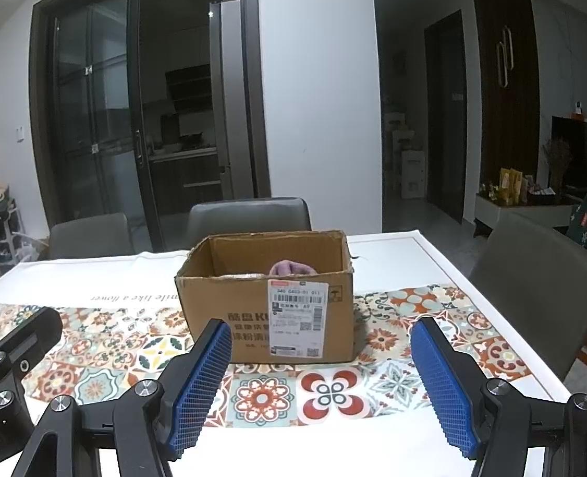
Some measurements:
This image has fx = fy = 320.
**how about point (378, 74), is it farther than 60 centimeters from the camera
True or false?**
True

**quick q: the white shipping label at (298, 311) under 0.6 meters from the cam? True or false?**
True

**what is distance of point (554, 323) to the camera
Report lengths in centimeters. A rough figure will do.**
Approximately 39 centimeters

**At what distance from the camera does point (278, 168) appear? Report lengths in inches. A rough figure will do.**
Approximately 63 inches

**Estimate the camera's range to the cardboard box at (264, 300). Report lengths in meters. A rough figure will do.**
Approximately 0.40 meters

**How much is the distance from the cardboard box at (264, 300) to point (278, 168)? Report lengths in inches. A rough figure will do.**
Approximately 51 inches

